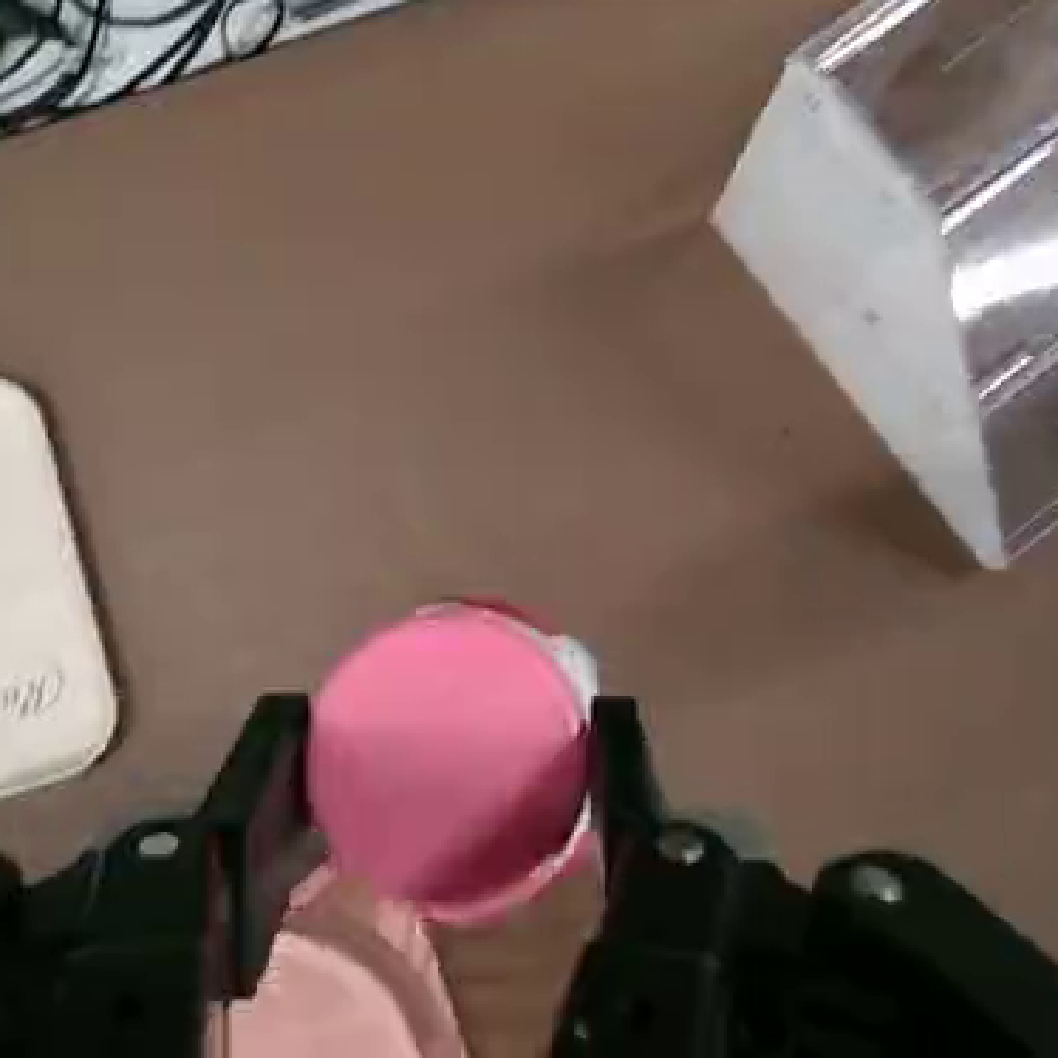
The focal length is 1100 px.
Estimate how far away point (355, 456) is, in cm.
60.2
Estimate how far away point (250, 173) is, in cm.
62.5
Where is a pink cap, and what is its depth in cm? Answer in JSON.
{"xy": [445, 759], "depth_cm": 14.0}
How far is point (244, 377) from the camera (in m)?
0.610
